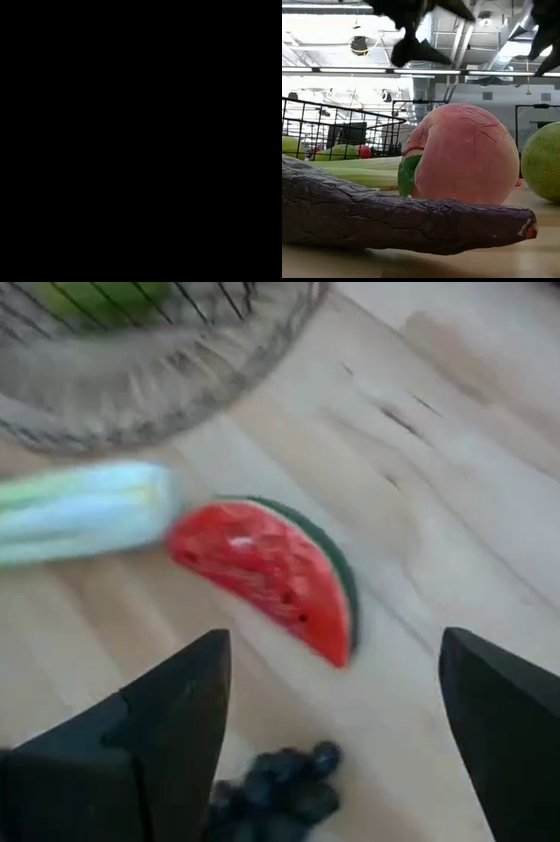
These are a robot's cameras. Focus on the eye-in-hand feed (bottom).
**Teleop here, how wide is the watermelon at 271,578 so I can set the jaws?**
Approximately 6 centimeters

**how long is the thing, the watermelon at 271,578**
Approximately 12 centimeters

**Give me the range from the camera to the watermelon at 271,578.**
Approximately 31 centimeters

